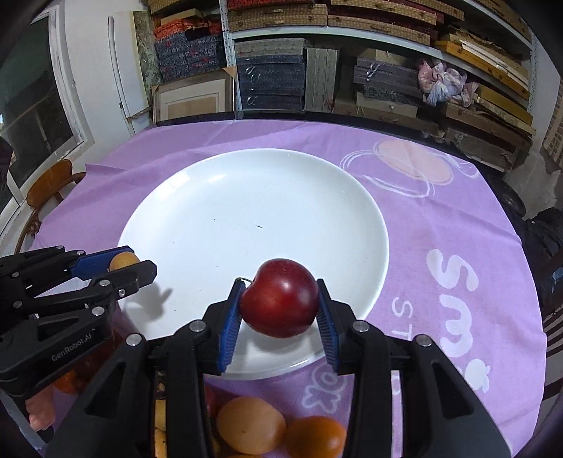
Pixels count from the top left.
Of pixel (x=300, y=108) and pixel (x=357, y=94), the more remote from the camera is pixel (x=300, y=108).
For pixel (x=319, y=55) versus pixel (x=292, y=378), closer to the camera is pixel (x=292, y=378).
Looking at pixel (x=387, y=104) and pixel (x=295, y=359), the camera sits closer to pixel (x=295, y=359).
Measured from the camera, pixel (x=137, y=86) is 99 cm away.
